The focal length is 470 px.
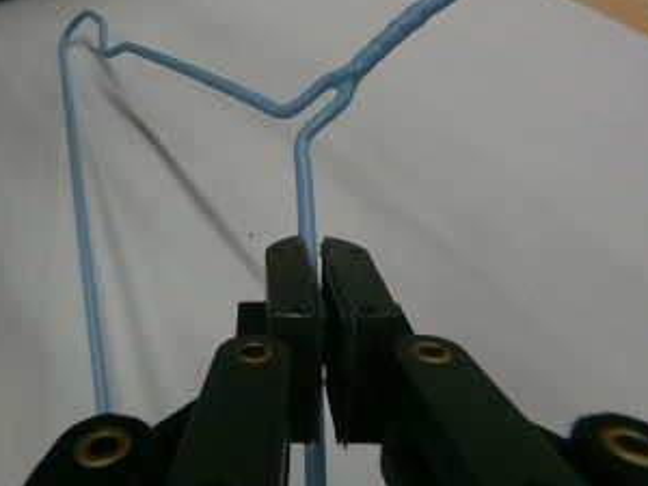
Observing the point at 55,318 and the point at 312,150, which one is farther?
the point at 312,150

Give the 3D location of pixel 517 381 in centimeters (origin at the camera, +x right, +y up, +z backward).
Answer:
(6.9, -5.0, -17.8)

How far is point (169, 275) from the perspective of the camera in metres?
0.188

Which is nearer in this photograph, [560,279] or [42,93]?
[560,279]

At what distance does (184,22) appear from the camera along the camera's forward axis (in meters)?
0.283

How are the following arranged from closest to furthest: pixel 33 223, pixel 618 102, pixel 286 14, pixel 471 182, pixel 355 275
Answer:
1. pixel 355 275
2. pixel 33 223
3. pixel 471 182
4. pixel 618 102
5. pixel 286 14

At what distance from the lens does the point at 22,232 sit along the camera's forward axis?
0.632 feet

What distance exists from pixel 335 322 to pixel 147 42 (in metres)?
0.255

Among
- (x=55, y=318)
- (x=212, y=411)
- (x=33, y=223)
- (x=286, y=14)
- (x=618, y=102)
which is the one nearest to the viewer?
(x=212, y=411)

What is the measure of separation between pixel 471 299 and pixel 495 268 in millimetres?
19

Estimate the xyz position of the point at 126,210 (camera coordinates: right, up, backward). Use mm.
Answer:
(-90, 15, -204)

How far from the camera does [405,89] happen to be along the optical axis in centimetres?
26.2

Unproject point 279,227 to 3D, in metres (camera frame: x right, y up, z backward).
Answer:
(-0.020, 0.007, -0.206)

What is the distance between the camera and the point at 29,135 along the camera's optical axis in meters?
0.224

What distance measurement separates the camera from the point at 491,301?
195 millimetres

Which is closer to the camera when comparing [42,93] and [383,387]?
[383,387]

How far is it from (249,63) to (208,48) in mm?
28

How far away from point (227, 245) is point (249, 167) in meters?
0.045

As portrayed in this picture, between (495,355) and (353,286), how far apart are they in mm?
120

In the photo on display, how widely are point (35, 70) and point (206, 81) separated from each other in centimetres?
9.9

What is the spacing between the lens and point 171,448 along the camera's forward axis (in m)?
0.059

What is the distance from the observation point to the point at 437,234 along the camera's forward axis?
211mm

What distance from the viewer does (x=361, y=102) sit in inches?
10.01
